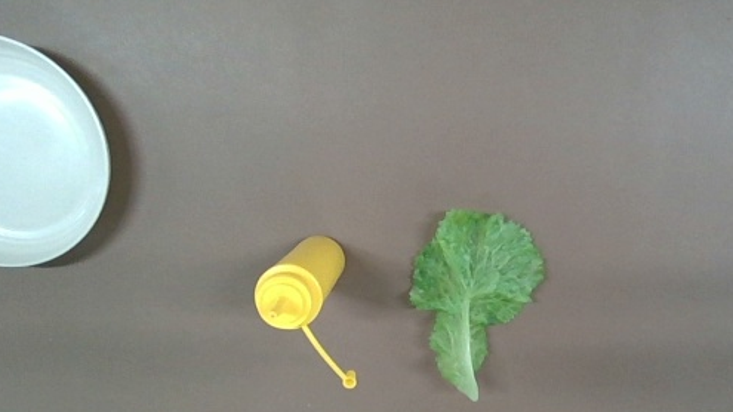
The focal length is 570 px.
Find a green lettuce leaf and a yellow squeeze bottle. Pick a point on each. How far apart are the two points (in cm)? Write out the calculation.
Green lettuce leaf: at (476, 277), depth: about 52.3 cm
Yellow squeeze bottle: at (302, 283), depth: about 39.7 cm
Offset in the image plane: about 12.6 cm
Depth offset = 52.3 - 39.7 = 12.6 cm
Straight-line distance = sqrt(offset in the image plane^2 + depth offset^2) = sqrt(12.6^2 + 12.6^2) = 17.8 cm
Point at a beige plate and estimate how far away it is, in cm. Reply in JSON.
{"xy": [28, 150], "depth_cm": 50.8}
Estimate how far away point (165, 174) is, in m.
0.520
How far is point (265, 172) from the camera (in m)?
0.521
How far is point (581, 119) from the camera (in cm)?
51.4
